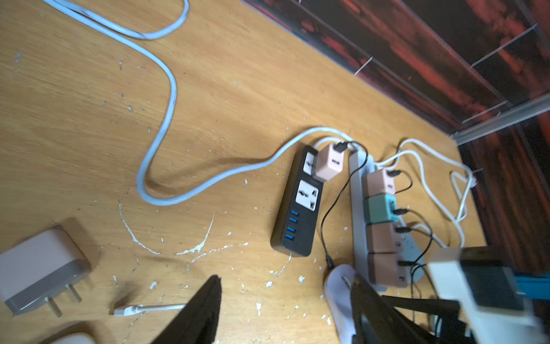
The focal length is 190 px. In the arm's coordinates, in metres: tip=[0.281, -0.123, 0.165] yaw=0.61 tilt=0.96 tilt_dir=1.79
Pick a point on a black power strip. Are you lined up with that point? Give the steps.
Black power strip: at (293, 234)
Going straight down, the gripper lands at: (215, 268)
Offset right in the image: about 0.087 m
Offset up in the image: about 0.038 m
Image right, in the arm's axes = (cos(yaw), sin(yaw)) = (cos(0.61), sin(0.61)) = (0.820, 0.573)
Image up, in the arm's axes = (-sin(yaw), cos(yaw)) = (-0.573, 0.820)
Move = offset right * image right + offset up * image up = 0.087 * (0.820, 0.573) + 0.038 * (-0.573, 0.820) = (0.050, 0.081) m
Goal = tip + move = (0.281, -0.123) + (0.050, 0.081) = (0.331, -0.042) m
Distance to move = sqrt(0.050^2 + 0.081^2) = 0.095 m
Lined up (within 0.02 m)? 0.095 >= 0.02, so no
